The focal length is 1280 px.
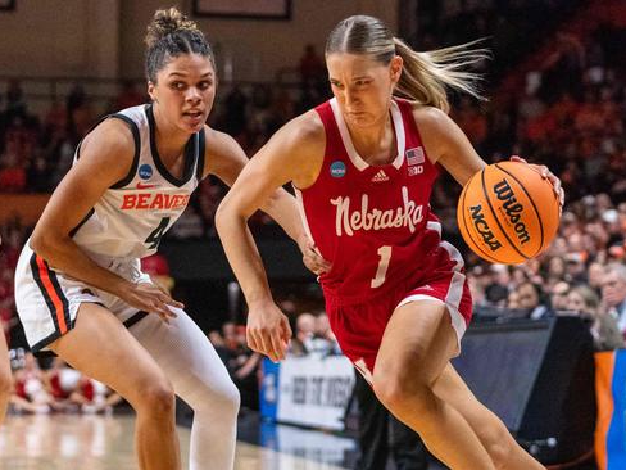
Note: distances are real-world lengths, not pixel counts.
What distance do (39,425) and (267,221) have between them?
20.0 feet

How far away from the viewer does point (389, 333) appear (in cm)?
426

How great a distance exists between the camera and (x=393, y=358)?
4138 millimetres

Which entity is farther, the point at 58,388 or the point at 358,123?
the point at 58,388

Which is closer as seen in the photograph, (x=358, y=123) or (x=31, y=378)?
(x=358, y=123)

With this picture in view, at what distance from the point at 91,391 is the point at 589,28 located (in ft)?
33.6

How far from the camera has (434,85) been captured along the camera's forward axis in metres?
4.61

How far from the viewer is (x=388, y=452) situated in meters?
7.72

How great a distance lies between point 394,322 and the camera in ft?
14.1

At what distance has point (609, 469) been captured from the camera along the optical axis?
284 inches

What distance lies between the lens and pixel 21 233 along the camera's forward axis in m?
18.2

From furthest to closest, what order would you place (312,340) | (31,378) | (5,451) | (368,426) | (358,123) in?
(31,378) → (312,340) → (5,451) → (368,426) → (358,123)

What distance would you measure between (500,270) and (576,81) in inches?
320

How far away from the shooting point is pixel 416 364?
163 inches

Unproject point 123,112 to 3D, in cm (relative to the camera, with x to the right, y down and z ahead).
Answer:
(-67, -44, 456)

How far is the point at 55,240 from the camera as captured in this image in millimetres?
4406

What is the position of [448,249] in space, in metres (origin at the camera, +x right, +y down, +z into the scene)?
(0.49, 0.05, 4.65)

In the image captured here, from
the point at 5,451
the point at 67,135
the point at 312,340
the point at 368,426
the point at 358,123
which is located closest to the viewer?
the point at 358,123

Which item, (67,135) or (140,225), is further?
(67,135)

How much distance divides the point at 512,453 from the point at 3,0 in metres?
18.1

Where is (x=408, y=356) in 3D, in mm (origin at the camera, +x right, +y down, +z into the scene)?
(307, 389, 4128)

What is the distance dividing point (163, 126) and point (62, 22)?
17.1 meters

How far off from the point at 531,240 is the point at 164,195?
1.29 meters
